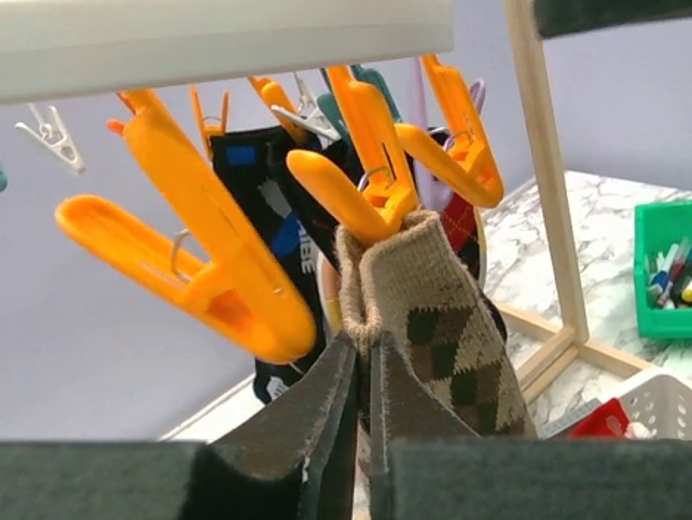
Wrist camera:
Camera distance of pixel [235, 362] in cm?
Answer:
Around 78.1 cm
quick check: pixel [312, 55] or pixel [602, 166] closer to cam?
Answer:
Pixel [312, 55]
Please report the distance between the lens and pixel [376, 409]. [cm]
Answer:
Around 9.3 cm
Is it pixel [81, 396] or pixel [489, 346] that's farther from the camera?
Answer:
Pixel [81, 396]
